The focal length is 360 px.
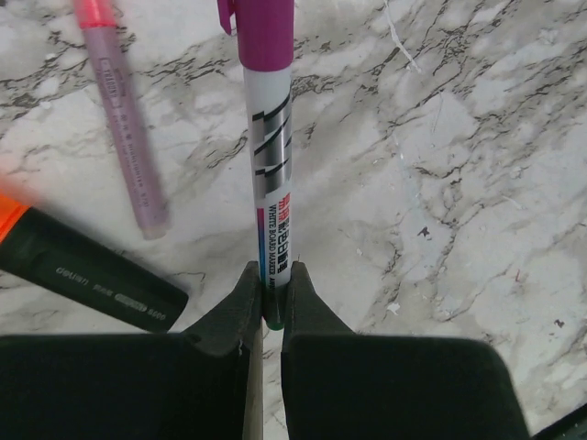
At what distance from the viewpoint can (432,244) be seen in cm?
19.9

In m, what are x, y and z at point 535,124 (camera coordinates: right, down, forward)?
(0.129, -0.054, 0.193)

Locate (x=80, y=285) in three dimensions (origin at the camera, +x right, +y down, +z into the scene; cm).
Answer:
(-8.8, 2.5, 14.5)

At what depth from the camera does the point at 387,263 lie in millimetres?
196

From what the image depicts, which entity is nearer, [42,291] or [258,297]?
[258,297]

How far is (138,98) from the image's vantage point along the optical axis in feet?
0.47

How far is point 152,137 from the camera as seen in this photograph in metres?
0.15

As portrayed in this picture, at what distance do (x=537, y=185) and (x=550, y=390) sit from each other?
6.53 inches

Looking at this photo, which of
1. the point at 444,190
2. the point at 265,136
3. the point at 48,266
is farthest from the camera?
the point at 444,190

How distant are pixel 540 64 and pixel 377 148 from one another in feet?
0.32

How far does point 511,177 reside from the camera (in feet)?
0.65

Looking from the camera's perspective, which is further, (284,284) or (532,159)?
(532,159)

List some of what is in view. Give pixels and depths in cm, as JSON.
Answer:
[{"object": "table", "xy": [440, 183], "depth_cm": 18.9}, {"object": "white pen", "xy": [273, 175], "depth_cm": 9.3}, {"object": "pink pen", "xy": [128, 137], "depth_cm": 13.7}]

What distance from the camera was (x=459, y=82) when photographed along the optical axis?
6.87 inches

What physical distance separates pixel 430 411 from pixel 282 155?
67 millimetres

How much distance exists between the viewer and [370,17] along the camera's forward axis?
156mm

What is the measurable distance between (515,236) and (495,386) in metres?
0.21

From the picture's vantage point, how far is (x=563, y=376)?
264 mm
